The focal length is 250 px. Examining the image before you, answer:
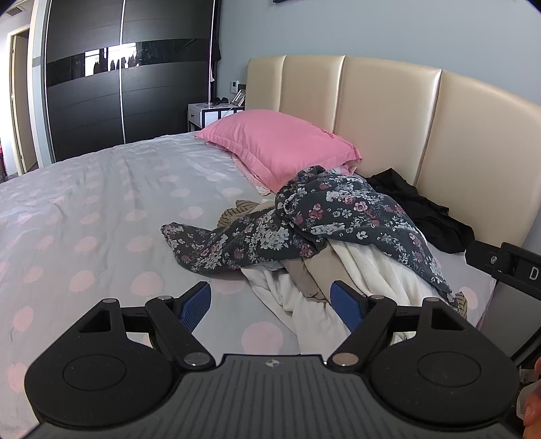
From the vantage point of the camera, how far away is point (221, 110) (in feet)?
5.46

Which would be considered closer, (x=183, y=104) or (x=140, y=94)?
(x=140, y=94)

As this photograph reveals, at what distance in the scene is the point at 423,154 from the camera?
0.75 meters

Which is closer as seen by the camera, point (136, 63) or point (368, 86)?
point (368, 86)

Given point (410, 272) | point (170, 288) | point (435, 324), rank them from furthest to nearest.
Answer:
point (170, 288) > point (410, 272) > point (435, 324)

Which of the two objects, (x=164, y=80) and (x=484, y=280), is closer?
(x=484, y=280)

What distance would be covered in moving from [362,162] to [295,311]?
31.34 inches

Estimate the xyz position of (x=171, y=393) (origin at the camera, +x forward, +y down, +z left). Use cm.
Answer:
(4.5, 3.9, 2.3)

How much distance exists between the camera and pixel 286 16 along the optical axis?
1176 millimetres

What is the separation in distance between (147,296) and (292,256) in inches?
11.41

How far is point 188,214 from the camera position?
687 millimetres

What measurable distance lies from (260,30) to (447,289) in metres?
1.90

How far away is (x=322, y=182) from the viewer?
0.47 metres

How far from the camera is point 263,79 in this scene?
1.39 m

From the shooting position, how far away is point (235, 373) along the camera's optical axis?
5.3 cm

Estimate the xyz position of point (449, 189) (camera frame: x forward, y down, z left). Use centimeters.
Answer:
(69.3, -11.5, -60.3)

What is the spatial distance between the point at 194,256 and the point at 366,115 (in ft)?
2.75

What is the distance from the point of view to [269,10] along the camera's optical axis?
127.2 cm

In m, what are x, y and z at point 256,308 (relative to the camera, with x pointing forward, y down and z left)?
(0.437, 0.153, 0.030)

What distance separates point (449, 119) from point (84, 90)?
8.361ft

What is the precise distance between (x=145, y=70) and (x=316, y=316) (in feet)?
7.84

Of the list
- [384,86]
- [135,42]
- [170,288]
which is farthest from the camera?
[135,42]

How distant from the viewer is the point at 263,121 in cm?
103.0
